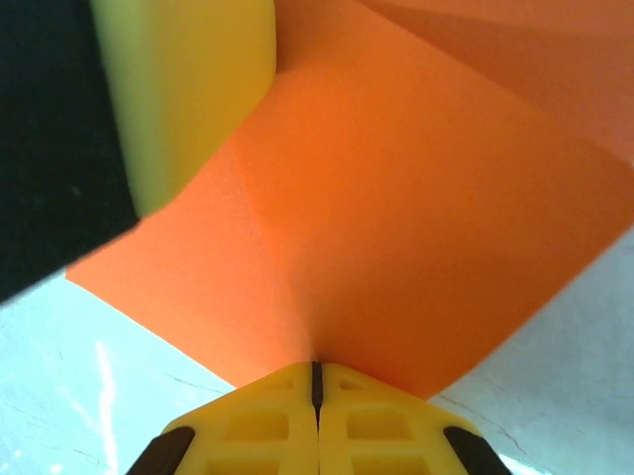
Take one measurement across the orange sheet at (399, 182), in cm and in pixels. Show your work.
True span ~ 9.4 cm
Edges: (247, 380), (518, 30)
Apparent span = sqrt((518 - 247)**2 + (380 - 30)**2) = 443 px
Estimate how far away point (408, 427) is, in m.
0.06
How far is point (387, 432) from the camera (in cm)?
7.1
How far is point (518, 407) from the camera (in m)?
0.08
